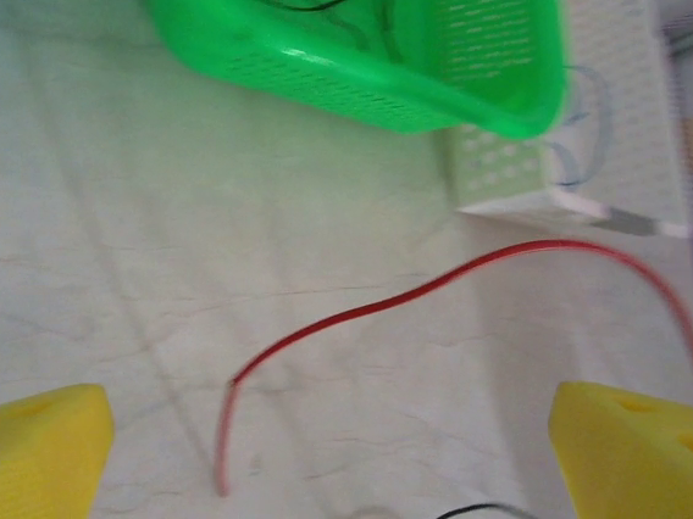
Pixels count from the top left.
### Operator question: how far should I jog the arm left/right and up/down to center on the green basket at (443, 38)?
a) right by 8.5 centimetres; down by 4.4 centimetres
b) left by 8.5 centimetres; down by 4.4 centimetres
c) right by 8.5 centimetres; up by 4.4 centimetres
d) left by 8.5 centimetres; up by 4.4 centimetres
c) right by 8.5 centimetres; up by 4.4 centimetres

